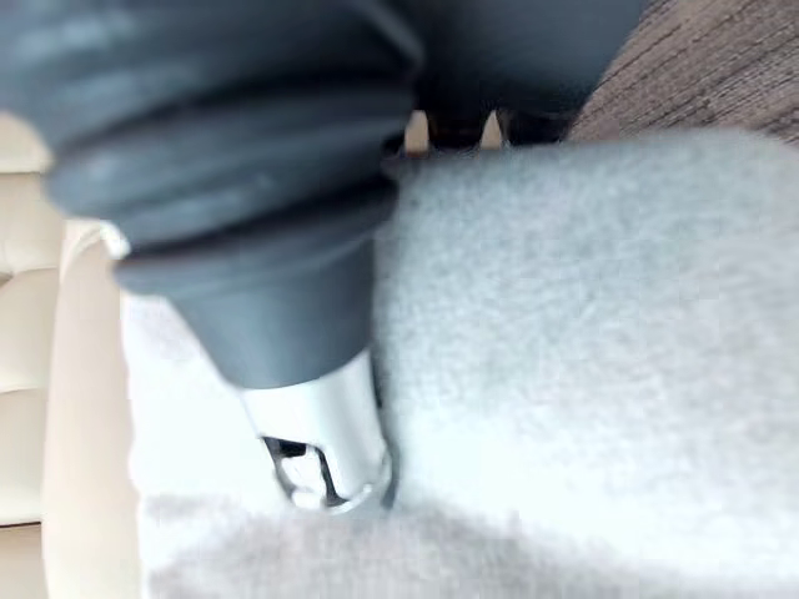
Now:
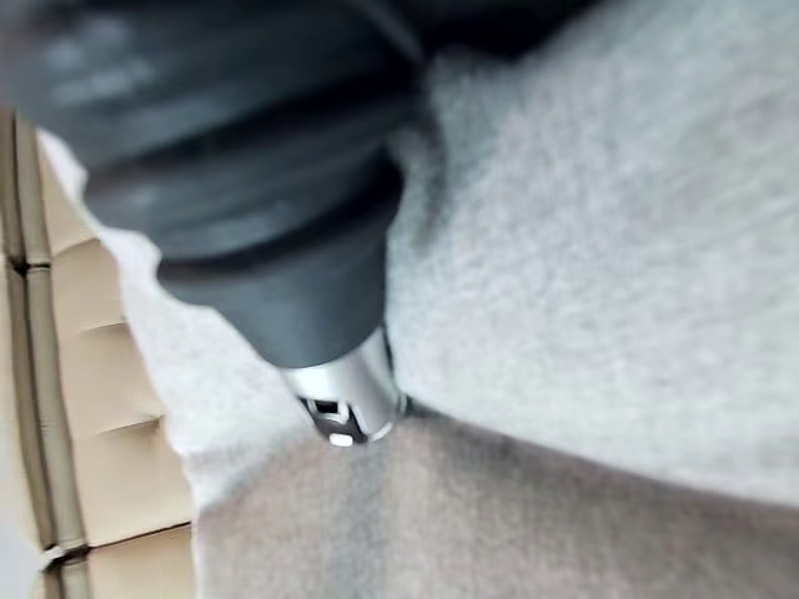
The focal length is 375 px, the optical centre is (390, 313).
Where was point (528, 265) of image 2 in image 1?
moved
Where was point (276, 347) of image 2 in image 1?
moved
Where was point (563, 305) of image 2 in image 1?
moved
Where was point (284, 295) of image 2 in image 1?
moved
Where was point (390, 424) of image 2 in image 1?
moved
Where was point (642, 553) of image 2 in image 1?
out of view
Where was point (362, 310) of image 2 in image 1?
on the gripper
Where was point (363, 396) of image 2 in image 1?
moved
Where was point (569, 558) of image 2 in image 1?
out of view
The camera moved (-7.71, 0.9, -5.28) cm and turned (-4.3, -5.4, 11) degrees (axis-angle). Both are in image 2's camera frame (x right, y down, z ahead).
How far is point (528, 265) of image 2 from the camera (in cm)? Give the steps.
In image 1: it moved, so can't triangulate
Depth by eye ~ 7.2 cm
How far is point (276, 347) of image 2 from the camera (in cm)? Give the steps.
In image 1: it moved, so can't triangulate
Depth by eye ~ 8.0 cm
